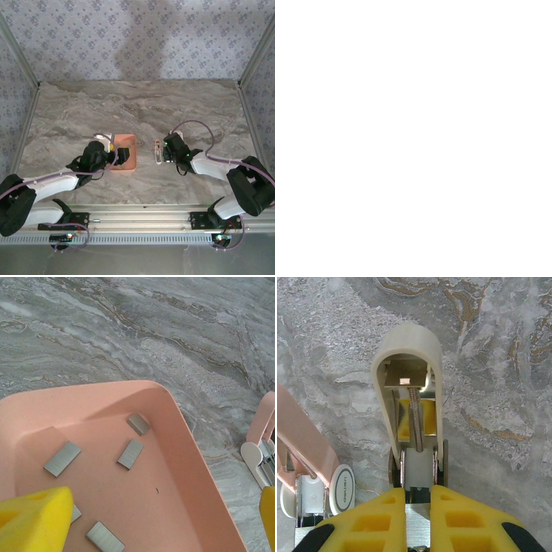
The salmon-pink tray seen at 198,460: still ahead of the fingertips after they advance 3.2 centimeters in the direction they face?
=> yes
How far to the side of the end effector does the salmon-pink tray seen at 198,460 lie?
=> 2.5 centimeters right
